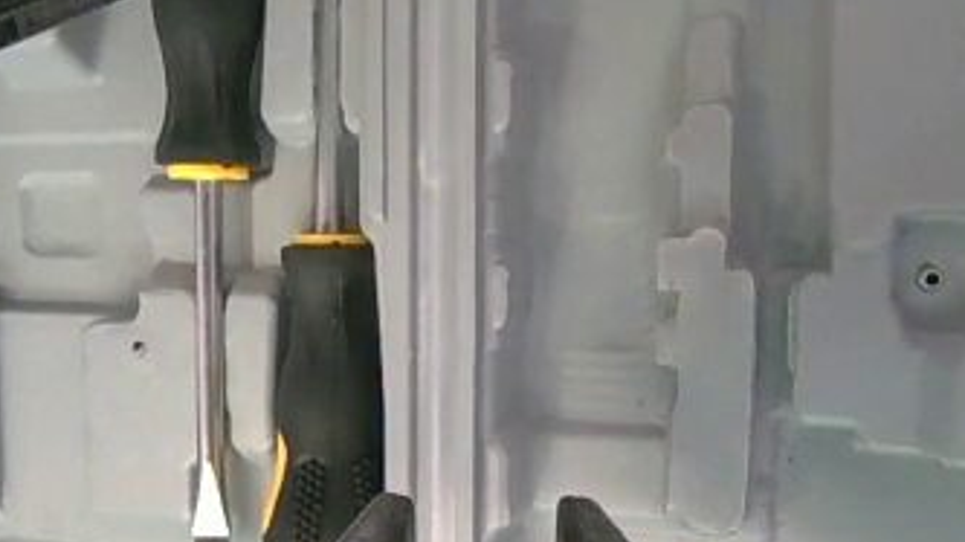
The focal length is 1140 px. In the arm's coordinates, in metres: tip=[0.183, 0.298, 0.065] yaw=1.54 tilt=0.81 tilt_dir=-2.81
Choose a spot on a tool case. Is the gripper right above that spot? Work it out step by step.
Tool case: at (876, 91)
Where the gripper would land: (582, 444)
Error right in the picture ≈ 0.045 m
Error up in the picture ≈ 0.057 m
Picture right, in the arm's axes = (cos(yaw), sin(yaw)) = (cos(1.54), sin(1.54)) = (0.031, 1.000)
Picture up, in the arm's axes = (-sin(yaw), cos(yaw)) = (-1.000, 0.031)
Move = error right · picture right + error up · picture up = 0.045 · (0.031, 1.000) + 0.057 · (-1.000, 0.031) = (-0.056, 0.047) m
New position = tip + move = (0.183, 0.298) + (-0.056, 0.047) = (0.127, 0.345) m
Distance to move = √((-0.056)² + 0.047²) = 0.073 m
Lined up (within 0.02 m)? 0.073 ≥ 0.02, so no
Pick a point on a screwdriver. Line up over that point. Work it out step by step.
Screwdriver: at (328, 401)
Where the gripper would land: (582, 444)
Error right in the picture ≈ -0.040 m
Error up in the picture ≈ 0.008 m
Picture right, in the arm's axes = (cos(yaw), sin(yaw)) = (cos(1.54), sin(1.54)) = (0.031, 1.000)
Picture up, in the arm's axes = (-sin(yaw), cos(yaw)) = (-1.000, 0.031)
Move = error right · picture right + error up · picture up = -0.040 · (0.031, 1.000) + 0.008 · (-1.000, 0.031) = (-0.009, -0.040) m
New position = tip + move = (0.183, 0.298) + (-0.009, -0.040) = (0.174, 0.258) m
Distance to move = √((-0.009)² + (-0.040)²) = 0.041 m
Lined up before the move (within 0.02 m)? 0.041 ≥ 0.02, so no
